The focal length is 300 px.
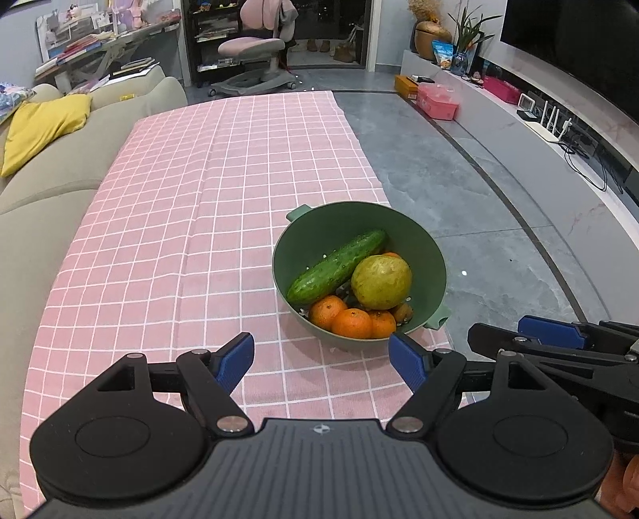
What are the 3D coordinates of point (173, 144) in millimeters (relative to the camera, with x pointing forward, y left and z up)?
(643, 377, 305)

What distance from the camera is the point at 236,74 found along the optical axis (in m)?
2.105

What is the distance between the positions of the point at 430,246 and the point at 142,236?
0.460 metres

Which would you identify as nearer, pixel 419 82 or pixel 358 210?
pixel 358 210

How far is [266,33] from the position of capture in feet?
5.758

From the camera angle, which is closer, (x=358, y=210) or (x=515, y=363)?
(x=515, y=363)

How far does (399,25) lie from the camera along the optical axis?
6.624 ft

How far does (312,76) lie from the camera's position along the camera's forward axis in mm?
2231

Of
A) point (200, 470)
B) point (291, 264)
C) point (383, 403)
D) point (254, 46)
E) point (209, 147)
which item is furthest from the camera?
point (254, 46)

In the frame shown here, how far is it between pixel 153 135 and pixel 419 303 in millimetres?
804

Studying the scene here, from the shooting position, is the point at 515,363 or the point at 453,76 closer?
the point at 515,363

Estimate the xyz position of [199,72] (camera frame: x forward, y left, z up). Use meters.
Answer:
(2.047, 1.076, 1.691)

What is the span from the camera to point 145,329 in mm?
341

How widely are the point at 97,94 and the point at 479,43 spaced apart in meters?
2.443

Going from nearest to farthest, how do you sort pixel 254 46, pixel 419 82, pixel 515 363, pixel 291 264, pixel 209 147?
pixel 515 363
pixel 291 264
pixel 209 147
pixel 254 46
pixel 419 82

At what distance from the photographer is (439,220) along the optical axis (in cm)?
109.8

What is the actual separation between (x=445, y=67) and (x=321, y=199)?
6.615 ft

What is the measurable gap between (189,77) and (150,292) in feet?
8.480

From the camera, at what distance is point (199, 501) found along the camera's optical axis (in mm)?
35

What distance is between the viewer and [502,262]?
96.6 centimetres

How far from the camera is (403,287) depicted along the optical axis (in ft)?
1.026

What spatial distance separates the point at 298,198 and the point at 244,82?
77.96 inches

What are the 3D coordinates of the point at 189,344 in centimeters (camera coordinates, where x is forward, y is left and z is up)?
(33.7, 16.6, -10.1)
